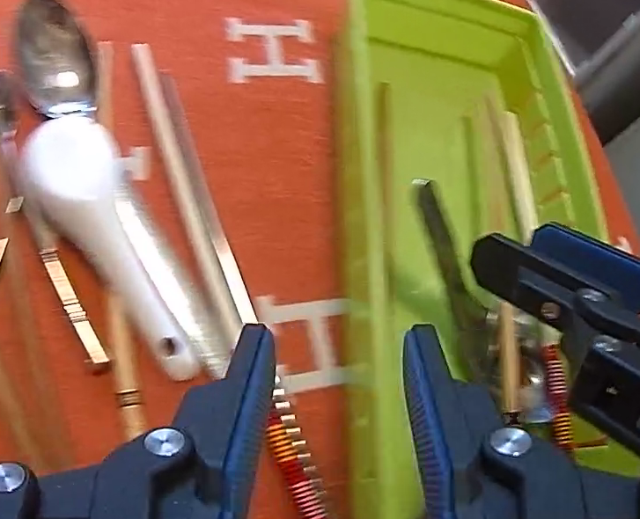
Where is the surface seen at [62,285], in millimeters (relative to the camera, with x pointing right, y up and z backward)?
(-99, -12, -192)

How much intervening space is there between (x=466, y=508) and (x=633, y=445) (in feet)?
0.195

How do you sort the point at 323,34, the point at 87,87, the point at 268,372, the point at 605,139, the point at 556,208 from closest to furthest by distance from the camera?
the point at 268,372, the point at 87,87, the point at 556,208, the point at 323,34, the point at 605,139

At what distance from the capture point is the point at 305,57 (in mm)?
270

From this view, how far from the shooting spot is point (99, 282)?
201 millimetres

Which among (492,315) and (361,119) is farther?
(492,315)

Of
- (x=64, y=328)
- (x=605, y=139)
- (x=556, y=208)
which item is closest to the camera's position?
(x=64, y=328)

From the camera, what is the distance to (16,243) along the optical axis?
0.637ft

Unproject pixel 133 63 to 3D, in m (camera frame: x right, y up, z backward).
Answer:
(-0.092, 0.093, -0.239)

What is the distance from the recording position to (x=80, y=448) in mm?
178

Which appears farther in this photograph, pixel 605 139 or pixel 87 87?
pixel 605 139

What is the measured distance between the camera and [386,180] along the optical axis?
0.255m

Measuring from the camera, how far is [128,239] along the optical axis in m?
0.196

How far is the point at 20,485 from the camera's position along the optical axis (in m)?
0.068

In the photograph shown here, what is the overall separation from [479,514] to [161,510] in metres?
0.045

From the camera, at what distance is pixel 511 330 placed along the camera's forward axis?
0.224 metres

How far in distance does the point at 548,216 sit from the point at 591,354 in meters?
0.163

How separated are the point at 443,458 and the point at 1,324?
17.6cm

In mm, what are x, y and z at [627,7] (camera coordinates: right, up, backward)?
(411, 325, -578)

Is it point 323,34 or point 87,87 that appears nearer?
point 87,87

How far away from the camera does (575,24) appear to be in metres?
0.667

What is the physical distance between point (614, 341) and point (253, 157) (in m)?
0.176

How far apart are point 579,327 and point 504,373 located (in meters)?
0.094
